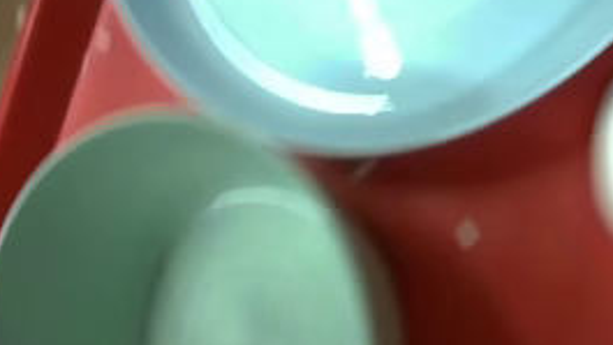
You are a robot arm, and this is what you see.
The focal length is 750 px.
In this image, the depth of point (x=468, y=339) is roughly 7.5 inches.
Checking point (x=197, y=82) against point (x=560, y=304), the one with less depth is point (x=560, y=304).
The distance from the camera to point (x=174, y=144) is 8.2 inches.
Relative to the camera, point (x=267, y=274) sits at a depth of 8.8 inches.
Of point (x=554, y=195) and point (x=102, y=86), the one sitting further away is point (x=102, y=86).
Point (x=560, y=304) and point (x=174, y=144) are 4.3 inches apart.
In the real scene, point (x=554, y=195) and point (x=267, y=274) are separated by 3.4 inches, point to point.
